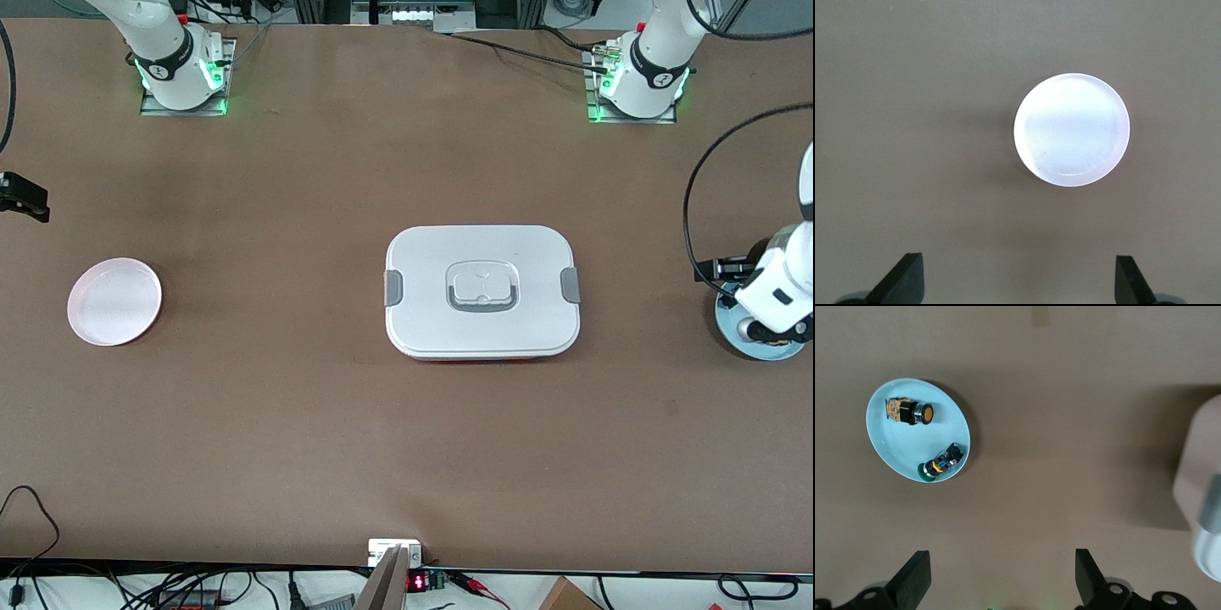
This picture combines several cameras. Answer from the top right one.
Calculate the gripper-frame translation, excluding approach, that aligns the gripper with the pink plate @ (1071, 129).
Options: left: 6.0cm, down: 4.0cm | right: 6.0cm, up: 4.0cm | right: 6.0cm, down: 4.0cm | left: 6.0cm, up: 4.0cm
right: 6.0cm, up: 4.0cm
